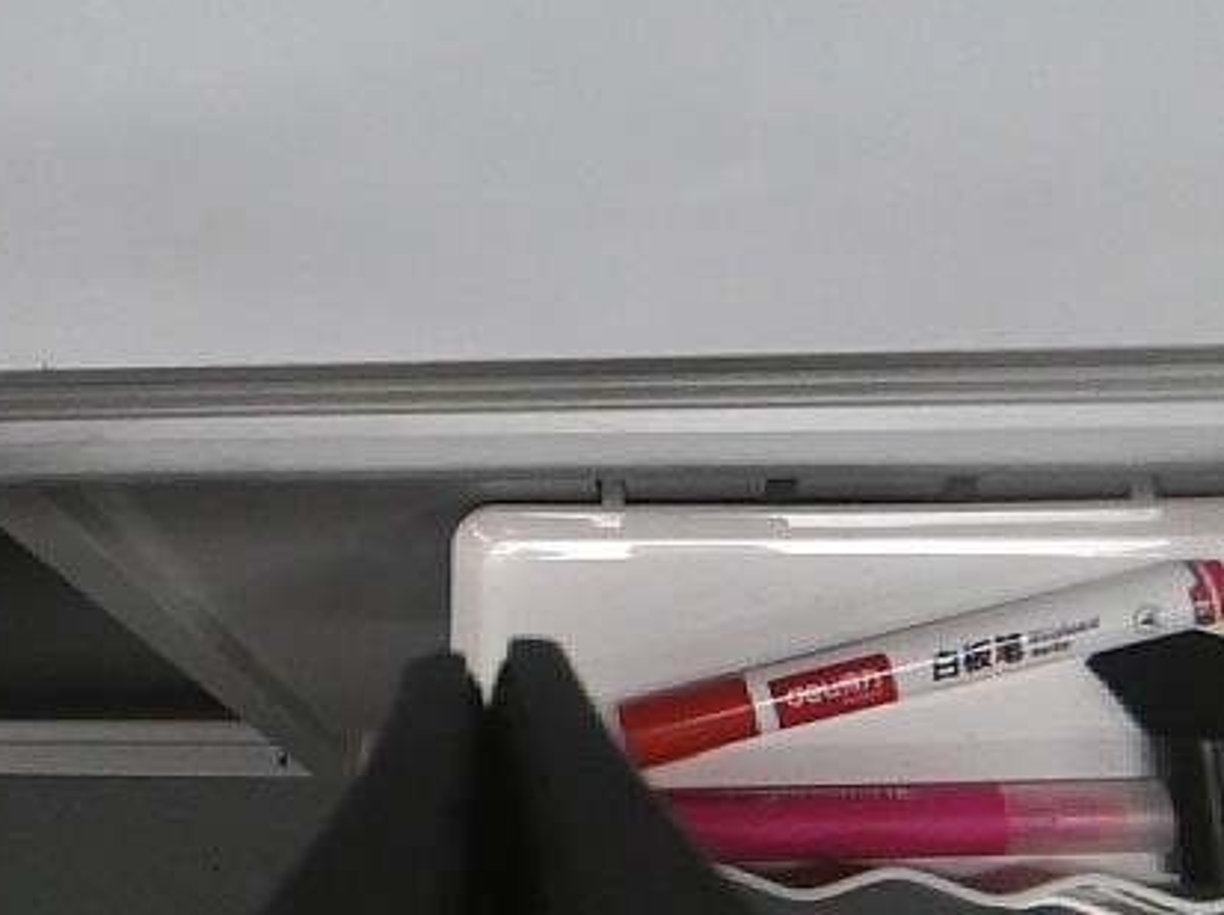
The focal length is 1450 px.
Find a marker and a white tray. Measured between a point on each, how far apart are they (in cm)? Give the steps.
Marker: at (920, 818), depth ≈ 32.3 cm
White tray: at (656, 596), depth ≈ 35.6 cm
Gap across the image ≈ 7.0 cm
Depth gap = 35.6 - 32.3 = 3.3 cm
Distance = √(gap across the image² + depth gap²) = √(7.0² + 3.3²) = 7.7 cm
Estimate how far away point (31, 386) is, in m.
0.226
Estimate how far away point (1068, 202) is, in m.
0.191
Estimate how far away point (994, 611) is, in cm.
34.1
